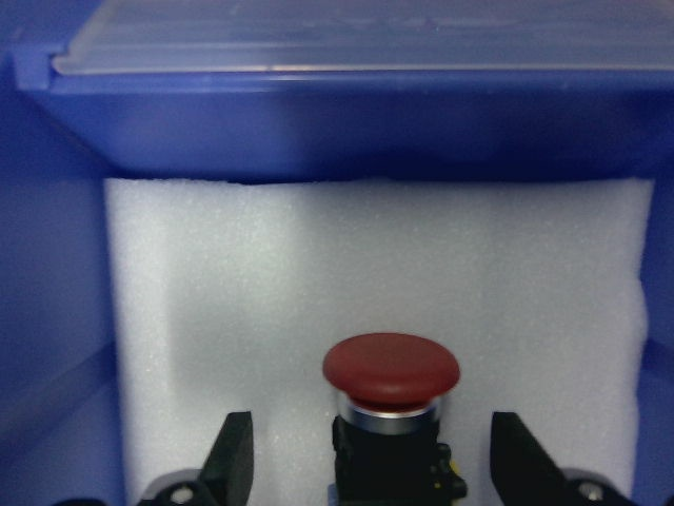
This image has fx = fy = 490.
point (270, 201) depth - 0.155 meters
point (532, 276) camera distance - 0.158 meters
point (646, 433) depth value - 0.159 meters
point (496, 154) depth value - 0.145 meters
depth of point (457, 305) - 0.159 meters
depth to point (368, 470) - 0.138 meters
